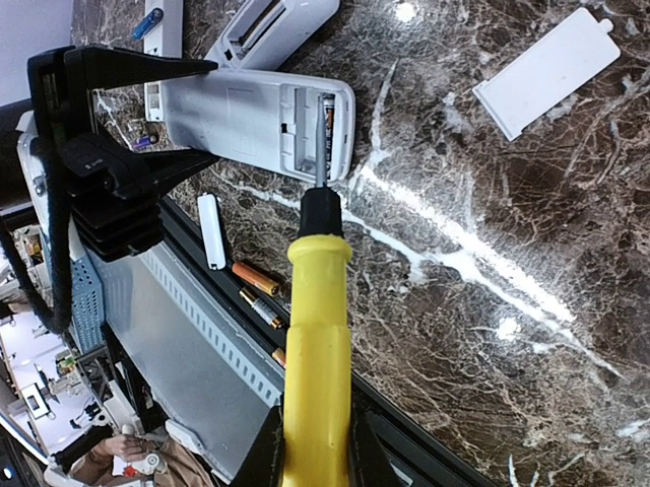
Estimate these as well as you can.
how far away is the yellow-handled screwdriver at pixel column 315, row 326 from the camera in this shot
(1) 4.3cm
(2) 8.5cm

2

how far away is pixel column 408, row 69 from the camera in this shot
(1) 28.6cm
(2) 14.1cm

2

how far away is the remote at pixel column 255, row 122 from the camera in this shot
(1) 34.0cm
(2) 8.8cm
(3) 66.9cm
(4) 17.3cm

4

